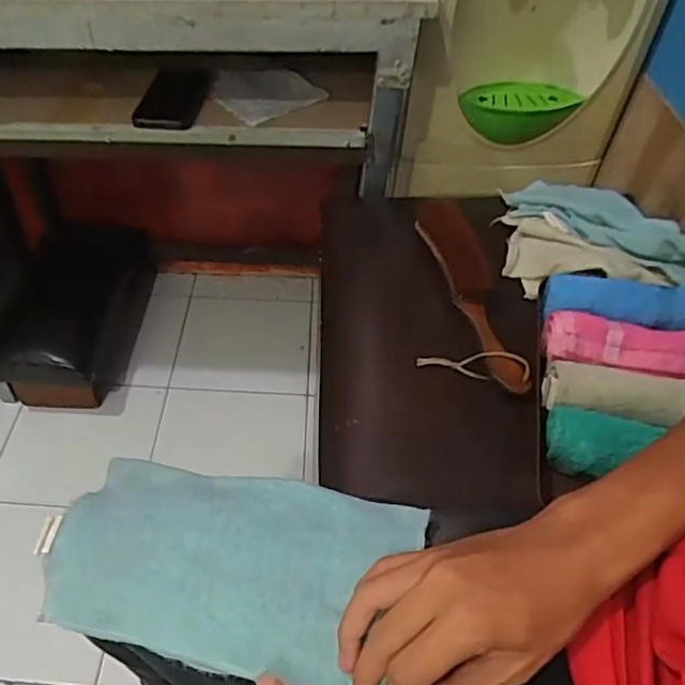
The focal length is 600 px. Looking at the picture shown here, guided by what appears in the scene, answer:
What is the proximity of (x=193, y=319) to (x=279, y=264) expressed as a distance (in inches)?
10.30

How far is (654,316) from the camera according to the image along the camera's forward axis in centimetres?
58.6

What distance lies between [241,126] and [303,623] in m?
0.659

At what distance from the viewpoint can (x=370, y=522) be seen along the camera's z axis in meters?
0.386

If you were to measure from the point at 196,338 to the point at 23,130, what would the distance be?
713mm

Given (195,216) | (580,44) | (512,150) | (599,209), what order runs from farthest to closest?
(195,216) → (512,150) → (580,44) → (599,209)

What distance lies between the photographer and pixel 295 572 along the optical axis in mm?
369

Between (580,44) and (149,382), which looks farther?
(149,382)

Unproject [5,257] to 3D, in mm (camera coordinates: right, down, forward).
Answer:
(-1043, -262, 1749)

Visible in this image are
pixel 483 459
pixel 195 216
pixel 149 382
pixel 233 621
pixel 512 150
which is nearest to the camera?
pixel 233 621

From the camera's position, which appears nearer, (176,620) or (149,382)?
(176,620)

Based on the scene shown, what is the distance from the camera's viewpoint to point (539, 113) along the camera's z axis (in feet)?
3.050

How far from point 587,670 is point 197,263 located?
135.9cm

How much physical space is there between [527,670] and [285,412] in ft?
3.220

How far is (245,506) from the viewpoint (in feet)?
1.343

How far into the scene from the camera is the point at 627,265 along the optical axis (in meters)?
0.652

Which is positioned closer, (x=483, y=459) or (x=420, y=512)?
(x=420, y=512)

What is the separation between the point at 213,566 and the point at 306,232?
1270mm

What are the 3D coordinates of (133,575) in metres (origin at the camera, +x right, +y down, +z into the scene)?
(-0.144, 0.160, 0.385)

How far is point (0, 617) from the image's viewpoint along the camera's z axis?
0.885 meters

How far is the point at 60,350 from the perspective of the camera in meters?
2.001

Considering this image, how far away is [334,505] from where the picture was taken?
399 mm

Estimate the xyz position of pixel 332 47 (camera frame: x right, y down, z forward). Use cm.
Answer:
(-1.8, -34.0, 73.0)
